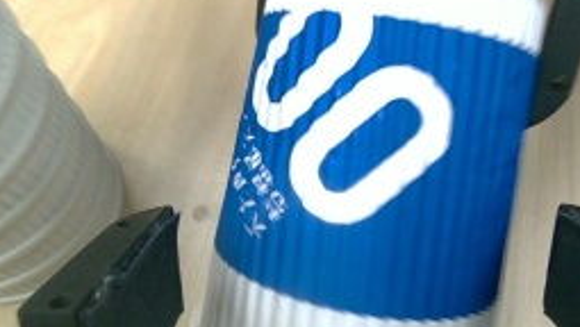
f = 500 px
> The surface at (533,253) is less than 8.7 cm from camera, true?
nope
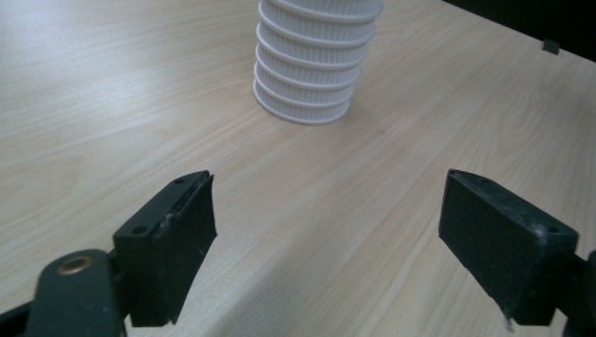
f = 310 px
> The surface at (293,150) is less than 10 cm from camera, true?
nope
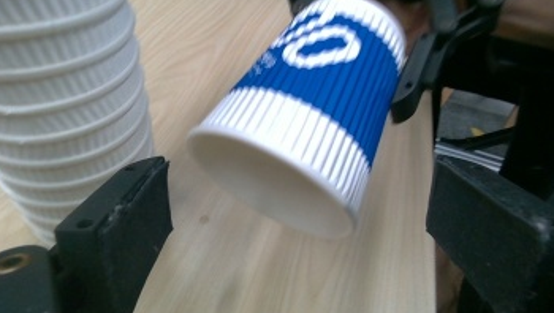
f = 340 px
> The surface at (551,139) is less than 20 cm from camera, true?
nope
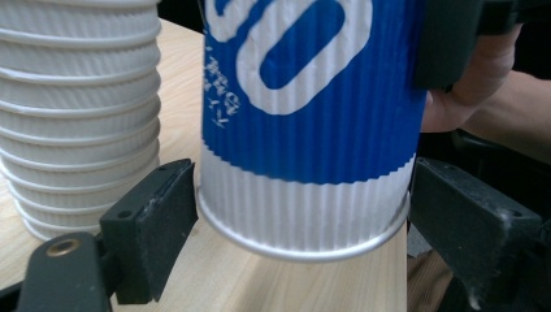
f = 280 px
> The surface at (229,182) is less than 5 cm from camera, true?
nope
